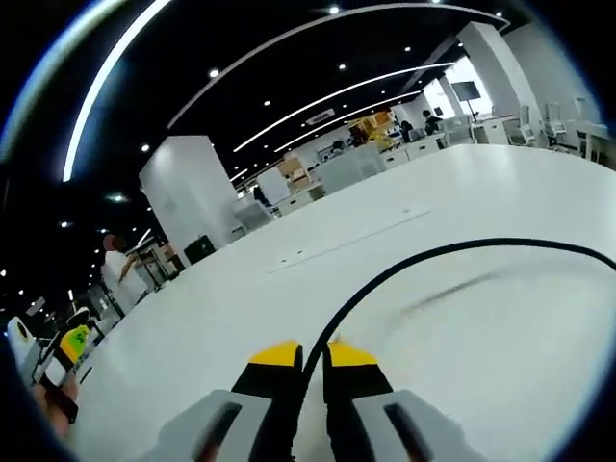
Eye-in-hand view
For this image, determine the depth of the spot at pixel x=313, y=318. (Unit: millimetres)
187 mm
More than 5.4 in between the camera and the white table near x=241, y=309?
yes
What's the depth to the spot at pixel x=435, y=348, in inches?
3.8 in
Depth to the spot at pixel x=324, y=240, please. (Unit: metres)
0.371 m
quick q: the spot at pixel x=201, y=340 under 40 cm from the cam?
yes
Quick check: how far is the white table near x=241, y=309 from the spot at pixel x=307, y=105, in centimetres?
525.7 cm
